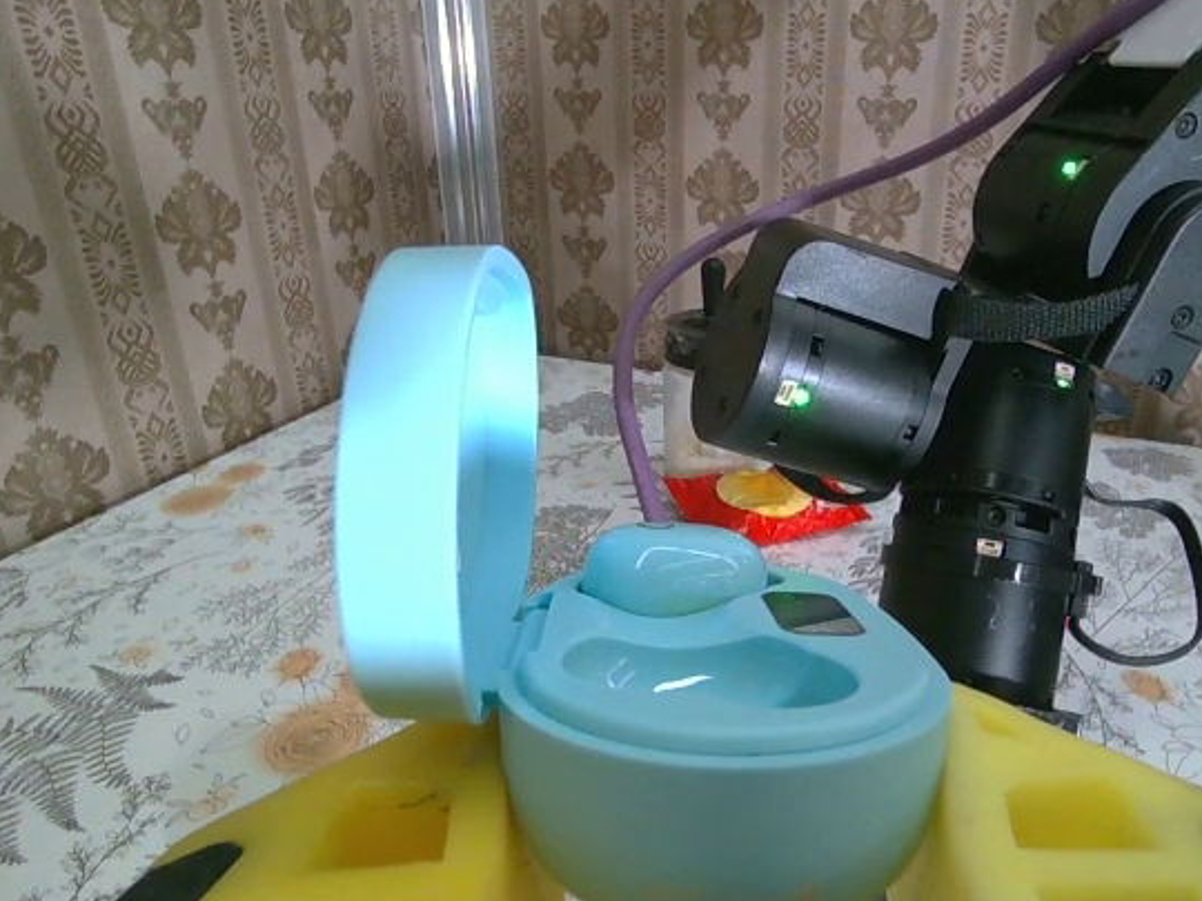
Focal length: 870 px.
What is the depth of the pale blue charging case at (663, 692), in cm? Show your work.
True size ~ 5.3 cm
Edge pixels: (345, 388), (876, 895)
Size in pixels = sqrt((876 - 345)**2 + (895 - 388)**2) = 734 px
Depth = focal length * true size / size in pixels = 870 * 5.3 / 734 = 6.3 cm
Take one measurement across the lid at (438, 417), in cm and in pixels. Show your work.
True size ~ 3.5 cm
Edge pixels: (424, 717), (446, 248)
Size in pixels = sqrt((446 - 424)**2 + (717 - 248)**2) = 470 px
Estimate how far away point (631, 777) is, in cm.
5.9
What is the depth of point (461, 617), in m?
0.062
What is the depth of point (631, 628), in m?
0.083
